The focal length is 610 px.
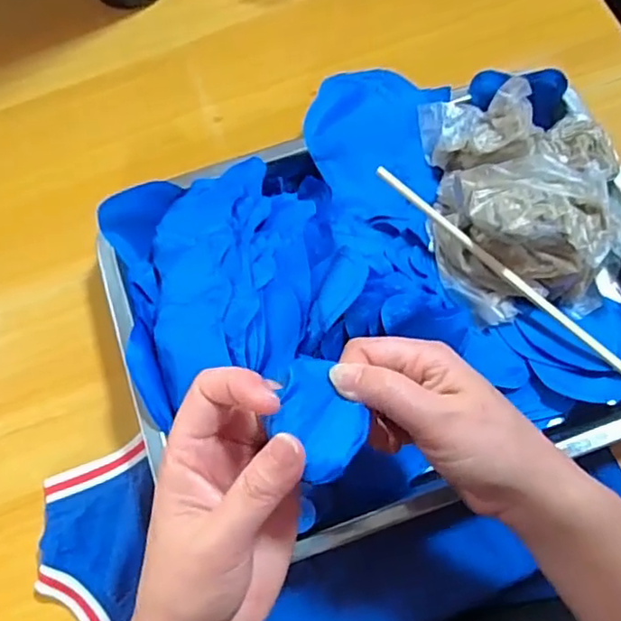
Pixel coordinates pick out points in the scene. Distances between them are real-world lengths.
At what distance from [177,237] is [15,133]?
0.666 feet

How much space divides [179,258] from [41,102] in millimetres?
229

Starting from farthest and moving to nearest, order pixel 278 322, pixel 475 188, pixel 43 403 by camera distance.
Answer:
pixel 43 403 → pixel 475 188 → pixel 278 322

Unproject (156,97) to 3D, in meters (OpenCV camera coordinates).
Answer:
(-0.128, -0.177, 0.528)

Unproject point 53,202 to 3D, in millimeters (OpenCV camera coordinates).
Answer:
(-199, -83, 492)

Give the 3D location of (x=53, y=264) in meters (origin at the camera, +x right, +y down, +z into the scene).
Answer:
(-0.192, -0.033, 0.474)

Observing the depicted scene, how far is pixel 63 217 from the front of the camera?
1.594ft

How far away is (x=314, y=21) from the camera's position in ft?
1.85

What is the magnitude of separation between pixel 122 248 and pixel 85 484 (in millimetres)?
159

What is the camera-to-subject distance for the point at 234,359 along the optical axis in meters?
0.35

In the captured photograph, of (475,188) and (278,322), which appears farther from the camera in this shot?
(475,188)

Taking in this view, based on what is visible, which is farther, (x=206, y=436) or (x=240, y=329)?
(x=240, y=329)

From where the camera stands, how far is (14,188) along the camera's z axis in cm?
49.8

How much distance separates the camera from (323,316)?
0.34 metres

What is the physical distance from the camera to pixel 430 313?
1.191ft

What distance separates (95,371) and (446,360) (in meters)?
0.27

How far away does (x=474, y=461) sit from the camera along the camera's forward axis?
0.852 ft

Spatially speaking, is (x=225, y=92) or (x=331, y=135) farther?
(x=225, y=92)

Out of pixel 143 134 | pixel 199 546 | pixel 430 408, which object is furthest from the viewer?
pixel 143 134

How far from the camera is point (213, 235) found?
1.316 ft

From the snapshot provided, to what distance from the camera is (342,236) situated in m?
0.42

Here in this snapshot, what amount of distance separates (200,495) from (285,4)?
467 millimetres

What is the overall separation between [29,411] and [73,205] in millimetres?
161
